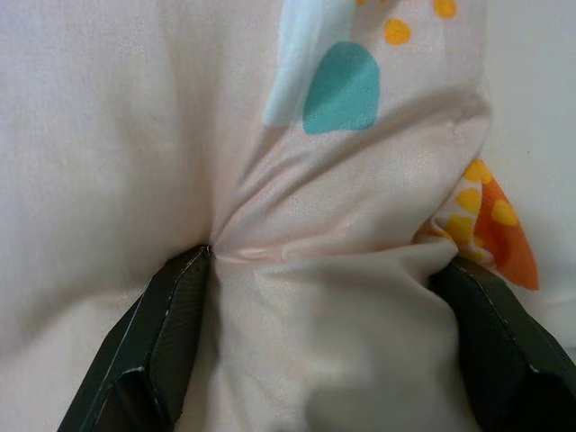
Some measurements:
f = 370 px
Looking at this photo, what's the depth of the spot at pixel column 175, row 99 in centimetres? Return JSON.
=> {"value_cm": 7.8}
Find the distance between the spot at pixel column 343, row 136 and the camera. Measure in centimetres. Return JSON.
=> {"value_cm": 8.1}
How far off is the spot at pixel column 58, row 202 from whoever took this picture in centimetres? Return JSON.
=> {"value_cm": 7.6}
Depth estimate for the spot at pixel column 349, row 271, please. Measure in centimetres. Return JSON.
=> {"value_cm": 8.1}
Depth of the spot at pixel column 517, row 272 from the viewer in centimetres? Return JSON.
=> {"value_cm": 9.8}
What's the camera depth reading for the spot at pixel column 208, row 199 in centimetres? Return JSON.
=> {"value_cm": 9.1}
